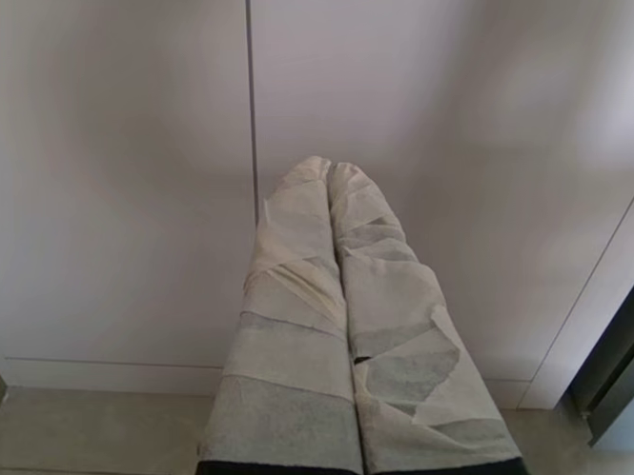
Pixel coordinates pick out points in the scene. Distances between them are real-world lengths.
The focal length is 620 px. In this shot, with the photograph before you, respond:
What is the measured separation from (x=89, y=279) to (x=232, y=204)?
260 mm

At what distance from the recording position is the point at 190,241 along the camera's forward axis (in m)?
0.82

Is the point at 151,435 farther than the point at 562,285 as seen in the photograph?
Yes

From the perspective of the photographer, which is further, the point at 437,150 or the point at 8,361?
the point at 8,361

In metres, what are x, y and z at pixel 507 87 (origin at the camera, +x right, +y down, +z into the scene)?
(0.190, -0.154, 0.650)

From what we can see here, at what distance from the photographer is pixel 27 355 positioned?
3.319ft

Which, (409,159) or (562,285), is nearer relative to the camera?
(409,159)

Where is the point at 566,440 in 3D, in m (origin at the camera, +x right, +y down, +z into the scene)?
(0.423, 0.347, 1.128)

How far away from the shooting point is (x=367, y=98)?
656 mm

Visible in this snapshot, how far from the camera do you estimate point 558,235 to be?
82.4 cm

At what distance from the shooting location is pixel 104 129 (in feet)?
2.21

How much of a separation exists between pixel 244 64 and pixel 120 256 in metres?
0.35

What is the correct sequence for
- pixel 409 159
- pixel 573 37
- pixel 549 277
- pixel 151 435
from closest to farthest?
pixel 573 37, pixel 409 159, pixel 549 277, pixel 151 435

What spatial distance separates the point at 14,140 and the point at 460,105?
19.22 inches

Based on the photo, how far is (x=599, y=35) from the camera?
609 millimetres

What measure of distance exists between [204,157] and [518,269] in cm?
45.0

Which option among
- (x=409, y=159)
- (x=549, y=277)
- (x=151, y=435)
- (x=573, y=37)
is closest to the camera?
(x=573, y=37)

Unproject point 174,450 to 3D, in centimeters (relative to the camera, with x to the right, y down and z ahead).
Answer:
(-24.3, 35.9, 105.8)

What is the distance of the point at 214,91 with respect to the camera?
25.34 inches

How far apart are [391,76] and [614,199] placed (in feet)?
1.09

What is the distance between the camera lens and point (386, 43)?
609 mm

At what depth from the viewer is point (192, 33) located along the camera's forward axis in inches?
23.32

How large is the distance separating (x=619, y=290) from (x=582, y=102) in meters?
0.35
